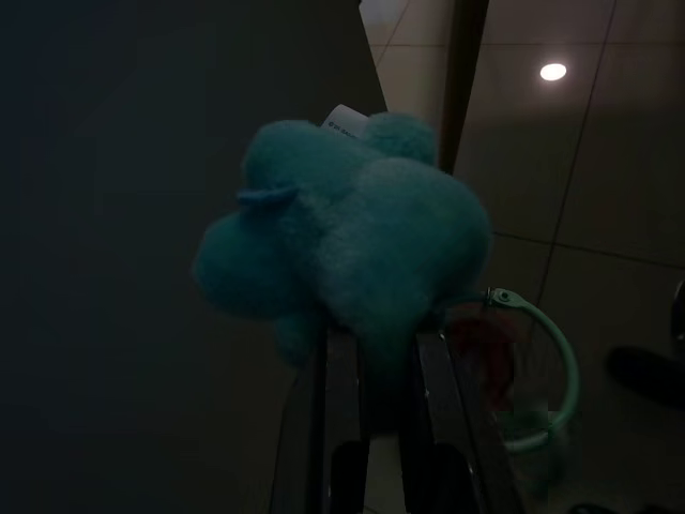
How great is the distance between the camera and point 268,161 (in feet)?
0.380

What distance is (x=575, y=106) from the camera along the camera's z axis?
1008 mm

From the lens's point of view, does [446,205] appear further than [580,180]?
No

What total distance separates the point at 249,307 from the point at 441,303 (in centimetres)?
5.1

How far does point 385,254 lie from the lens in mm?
89

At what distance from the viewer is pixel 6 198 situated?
279 millimetres

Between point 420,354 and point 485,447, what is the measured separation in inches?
0.82

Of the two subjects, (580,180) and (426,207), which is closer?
(426,207)

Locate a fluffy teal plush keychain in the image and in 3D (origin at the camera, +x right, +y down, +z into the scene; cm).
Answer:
[343,237], at (0.0, -0.5, 9.2)

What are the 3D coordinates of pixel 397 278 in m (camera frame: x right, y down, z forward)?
(0.011, 0.004, 0.088)

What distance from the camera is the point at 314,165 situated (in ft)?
0.360

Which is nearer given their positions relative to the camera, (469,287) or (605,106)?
(469,287)

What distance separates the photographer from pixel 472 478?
0.210 ft

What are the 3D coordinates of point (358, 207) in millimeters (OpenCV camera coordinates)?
(3, -12, 97)

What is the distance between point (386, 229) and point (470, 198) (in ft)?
0.093

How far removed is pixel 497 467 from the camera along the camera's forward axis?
65 millimetres

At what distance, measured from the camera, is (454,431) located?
0.070m
